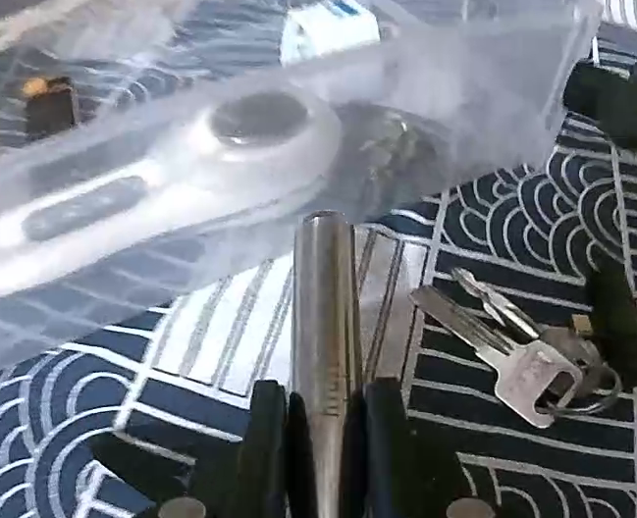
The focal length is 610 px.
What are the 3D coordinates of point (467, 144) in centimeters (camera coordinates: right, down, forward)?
(5.2, -4.0, 20.4)

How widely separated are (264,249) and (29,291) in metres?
0.074

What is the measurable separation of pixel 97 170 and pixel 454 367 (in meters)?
0.113

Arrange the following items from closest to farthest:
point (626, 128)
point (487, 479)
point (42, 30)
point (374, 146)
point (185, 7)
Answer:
point (626, 128)
point (487, 479)
point (374, 146)
point (42, 30)
point (185, 7)

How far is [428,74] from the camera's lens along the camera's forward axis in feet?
0.544

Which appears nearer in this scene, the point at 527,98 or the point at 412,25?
the point at 527,98

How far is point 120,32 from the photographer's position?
285 millimetres

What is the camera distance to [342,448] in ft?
0.357

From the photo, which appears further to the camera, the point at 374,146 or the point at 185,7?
the point at 185,7

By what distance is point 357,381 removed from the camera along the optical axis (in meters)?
0.123

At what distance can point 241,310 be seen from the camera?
0.599 feet

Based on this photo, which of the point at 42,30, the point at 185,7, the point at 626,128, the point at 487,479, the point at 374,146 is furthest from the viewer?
the point at 185,7

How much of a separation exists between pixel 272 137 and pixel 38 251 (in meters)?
0.067

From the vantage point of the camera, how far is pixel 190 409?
0.530ft

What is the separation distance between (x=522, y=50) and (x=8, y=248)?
16.1cm

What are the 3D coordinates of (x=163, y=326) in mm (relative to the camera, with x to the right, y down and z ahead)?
(-47, 20, 177)

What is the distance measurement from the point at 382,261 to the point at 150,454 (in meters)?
0.096

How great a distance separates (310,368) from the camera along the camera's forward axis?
0.125 m

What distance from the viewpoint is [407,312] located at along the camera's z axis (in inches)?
7.27

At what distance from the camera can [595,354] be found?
0.175 metres

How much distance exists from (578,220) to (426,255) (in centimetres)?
6.6

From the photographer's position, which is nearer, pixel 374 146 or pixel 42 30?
pixel 374 146

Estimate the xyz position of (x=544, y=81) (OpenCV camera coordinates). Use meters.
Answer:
(0.080, -0.063, 0.197)
